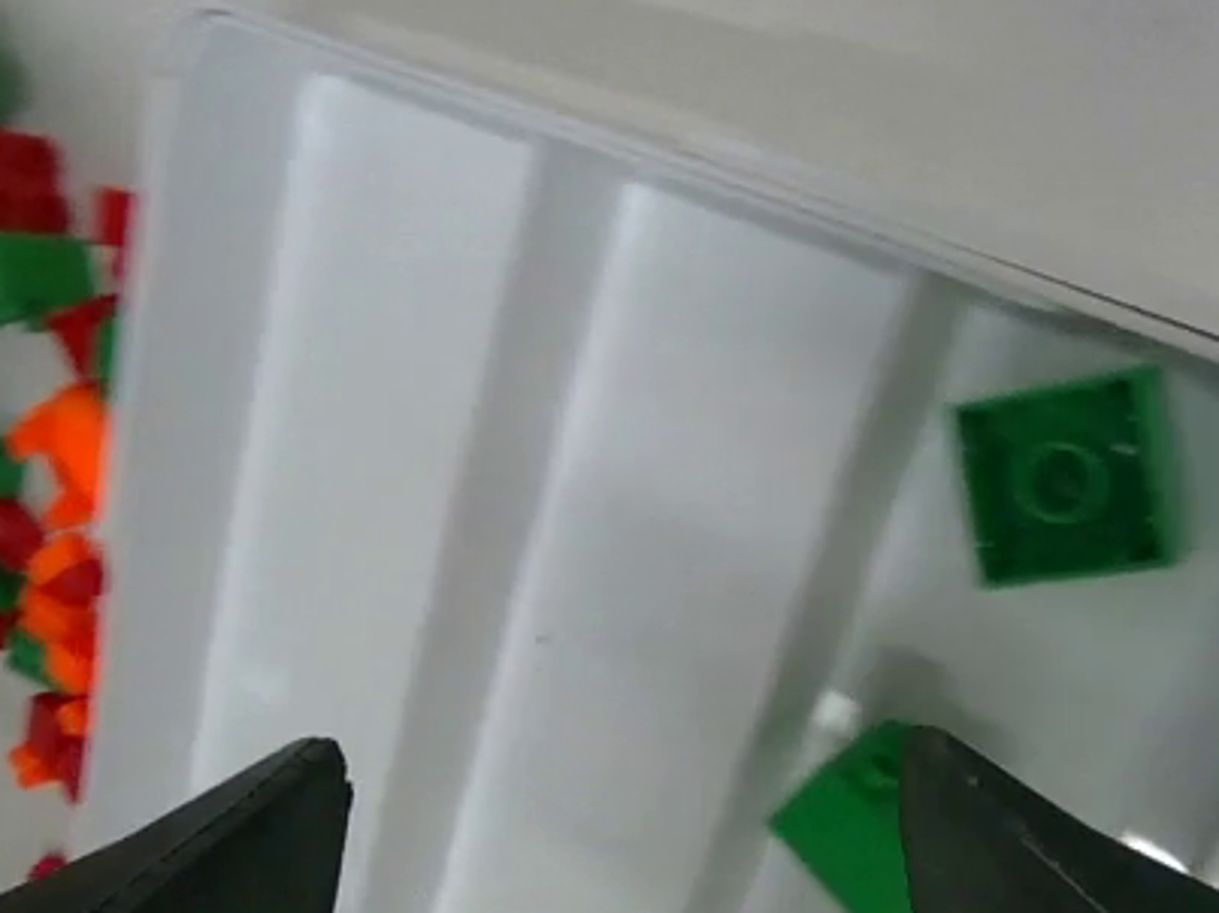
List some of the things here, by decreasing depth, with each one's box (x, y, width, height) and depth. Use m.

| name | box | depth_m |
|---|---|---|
| green toy brick | [6, 629, 48, 60] | 0.397 |
| orange toy brick | [6, 384, 100, 145] | 0.350 |
| red toy brick | [48, 293, 70, 88] | 0.345 |
| green toy brick | [956, 369, 227, 217] | 0.191 |

